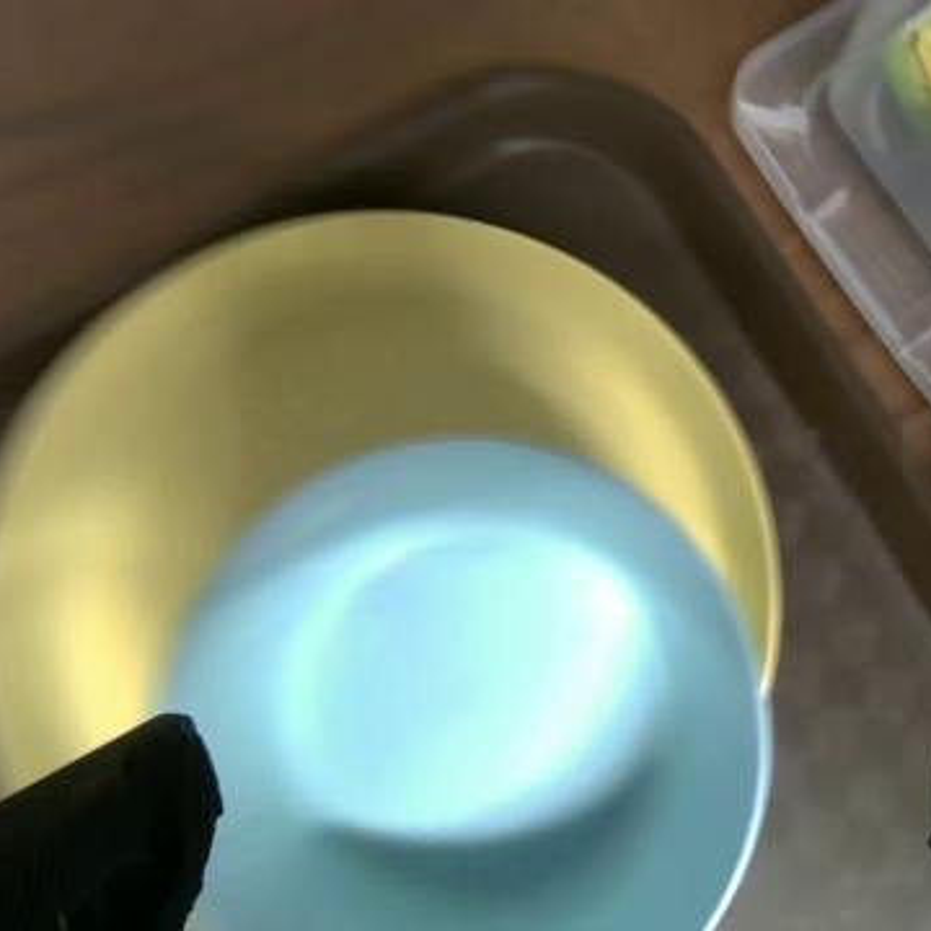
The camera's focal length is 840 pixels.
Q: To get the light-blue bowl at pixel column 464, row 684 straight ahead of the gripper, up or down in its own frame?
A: down
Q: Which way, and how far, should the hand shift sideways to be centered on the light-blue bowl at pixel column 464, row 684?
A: left 0.028 m
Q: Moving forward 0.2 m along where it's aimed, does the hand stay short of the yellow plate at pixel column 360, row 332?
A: no
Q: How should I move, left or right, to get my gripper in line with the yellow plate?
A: left
